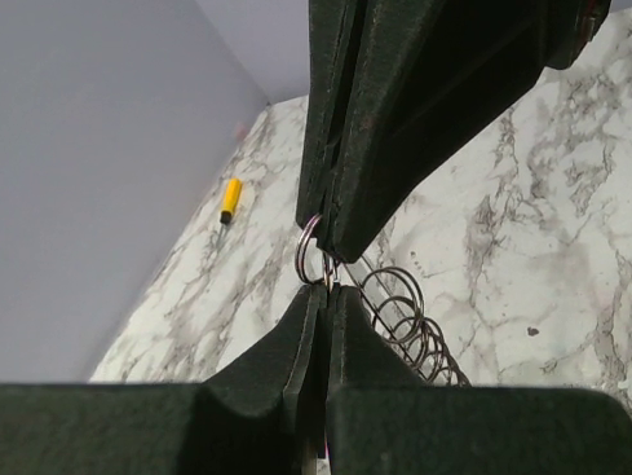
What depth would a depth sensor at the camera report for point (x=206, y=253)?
approx. 74.4 cm
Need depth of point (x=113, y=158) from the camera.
approx. 75.1 cm
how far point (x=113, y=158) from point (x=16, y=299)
approx. 22.9 cm
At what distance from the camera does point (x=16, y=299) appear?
approx. 64.8 cm
